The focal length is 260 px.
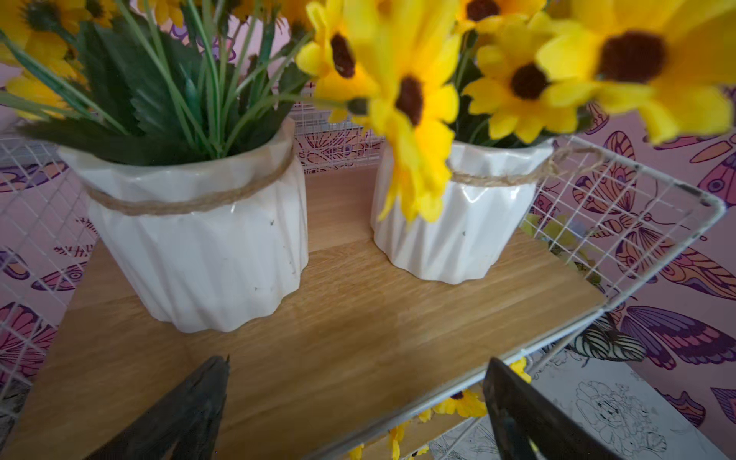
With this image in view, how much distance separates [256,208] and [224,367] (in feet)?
0.179

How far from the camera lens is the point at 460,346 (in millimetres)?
126

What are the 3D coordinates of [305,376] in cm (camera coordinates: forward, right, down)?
(11.2, -2.2, 6.1)

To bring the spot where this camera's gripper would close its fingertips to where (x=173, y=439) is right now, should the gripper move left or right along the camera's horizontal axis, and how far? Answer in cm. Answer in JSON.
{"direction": "left", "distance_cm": 4.7}

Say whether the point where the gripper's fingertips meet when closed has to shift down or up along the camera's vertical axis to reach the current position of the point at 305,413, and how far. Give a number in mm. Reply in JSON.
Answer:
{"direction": "down", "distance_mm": 20}

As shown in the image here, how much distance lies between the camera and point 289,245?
0.122m

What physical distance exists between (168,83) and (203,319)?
9.2 cm

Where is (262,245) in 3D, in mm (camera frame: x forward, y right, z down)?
(107, -39, 8)

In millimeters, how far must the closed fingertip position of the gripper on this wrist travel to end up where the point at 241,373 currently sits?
53

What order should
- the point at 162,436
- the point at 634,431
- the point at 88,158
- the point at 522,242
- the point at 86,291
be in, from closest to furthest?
the point at 162,436, the point at 88,158, the point at 86,291, the point at 522,242, the point at 634,431

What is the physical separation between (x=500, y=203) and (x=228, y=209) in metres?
0.114

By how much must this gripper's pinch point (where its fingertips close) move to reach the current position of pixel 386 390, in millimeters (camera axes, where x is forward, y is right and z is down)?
(15, 13, 16)

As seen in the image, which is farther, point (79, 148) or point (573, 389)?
point (573, 389)

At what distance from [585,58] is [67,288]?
0.666 m

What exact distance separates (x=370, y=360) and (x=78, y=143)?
13.0 cm

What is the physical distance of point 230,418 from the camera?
0.326ft

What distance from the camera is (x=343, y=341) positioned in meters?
0.124

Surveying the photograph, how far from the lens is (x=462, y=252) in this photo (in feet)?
0.442

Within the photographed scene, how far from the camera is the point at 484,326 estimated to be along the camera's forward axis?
0.135m

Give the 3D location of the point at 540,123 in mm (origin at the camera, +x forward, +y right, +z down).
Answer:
(75, 54, -28)

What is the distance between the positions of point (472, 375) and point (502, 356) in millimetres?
19

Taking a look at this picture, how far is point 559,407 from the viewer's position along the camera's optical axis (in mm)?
487

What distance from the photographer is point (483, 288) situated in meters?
0.153

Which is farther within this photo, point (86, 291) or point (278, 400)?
point (86, 291)

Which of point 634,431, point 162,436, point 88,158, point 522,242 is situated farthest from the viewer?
point 634,431

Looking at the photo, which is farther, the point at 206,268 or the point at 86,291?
the point at 86,291

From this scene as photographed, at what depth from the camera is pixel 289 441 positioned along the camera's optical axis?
9.6cm
